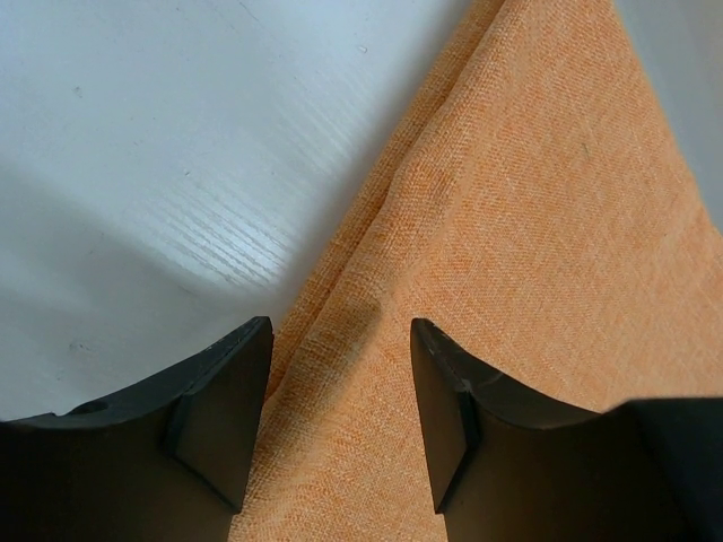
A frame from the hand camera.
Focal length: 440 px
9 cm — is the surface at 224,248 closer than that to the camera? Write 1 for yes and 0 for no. 0
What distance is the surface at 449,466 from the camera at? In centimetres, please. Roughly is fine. 9 cm
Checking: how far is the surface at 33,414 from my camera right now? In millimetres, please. 129 mm
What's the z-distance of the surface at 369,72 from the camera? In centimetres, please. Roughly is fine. 18 cm
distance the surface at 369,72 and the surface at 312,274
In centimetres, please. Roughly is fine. 9 cm
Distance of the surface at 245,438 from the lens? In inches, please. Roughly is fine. 5 in
